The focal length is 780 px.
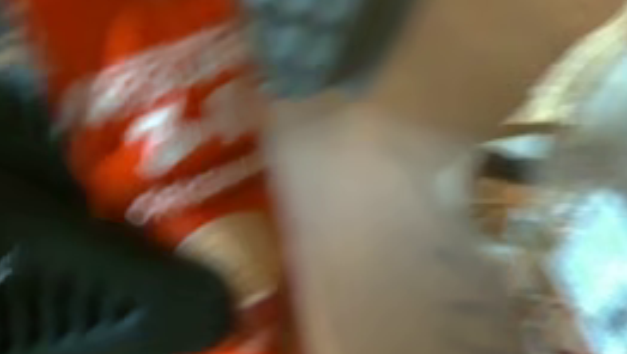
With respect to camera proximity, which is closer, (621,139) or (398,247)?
(621,139)

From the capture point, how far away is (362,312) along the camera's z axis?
462 millimetres

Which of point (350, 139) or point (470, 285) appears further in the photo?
point (350, 139)

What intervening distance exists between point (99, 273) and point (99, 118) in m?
0.024

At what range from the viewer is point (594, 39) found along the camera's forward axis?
31.5 cm

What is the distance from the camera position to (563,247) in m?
0.281

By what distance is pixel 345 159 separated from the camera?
511 mm

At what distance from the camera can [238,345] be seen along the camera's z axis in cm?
13.1

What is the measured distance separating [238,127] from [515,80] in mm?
273

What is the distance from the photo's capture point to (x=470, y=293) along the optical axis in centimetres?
37.5

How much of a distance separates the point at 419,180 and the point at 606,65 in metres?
0.143

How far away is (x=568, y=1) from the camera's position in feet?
1.137

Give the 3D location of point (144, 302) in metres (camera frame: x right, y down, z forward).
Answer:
(-0.027, 0.020, 0.124)

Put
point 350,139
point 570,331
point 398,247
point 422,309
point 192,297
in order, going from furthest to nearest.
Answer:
point 350,139 > point 398,247 > point 422,309 > point 570,331 > point 192,297

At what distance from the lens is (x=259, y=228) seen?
0.419 feet

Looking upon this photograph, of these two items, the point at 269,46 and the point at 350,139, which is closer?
the point at 269,46

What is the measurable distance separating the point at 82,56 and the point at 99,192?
2.5 centimetres

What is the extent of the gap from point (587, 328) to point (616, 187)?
0.050 metres

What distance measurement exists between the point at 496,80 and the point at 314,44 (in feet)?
0.370

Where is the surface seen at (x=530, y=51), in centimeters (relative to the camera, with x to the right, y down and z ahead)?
(10.3, -5.9, 36.5)

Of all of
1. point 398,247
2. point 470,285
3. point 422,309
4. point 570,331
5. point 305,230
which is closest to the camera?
point 570,331

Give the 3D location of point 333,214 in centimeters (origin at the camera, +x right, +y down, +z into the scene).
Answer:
(1.4, 2.5, 51.3)

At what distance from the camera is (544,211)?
29.6 cm
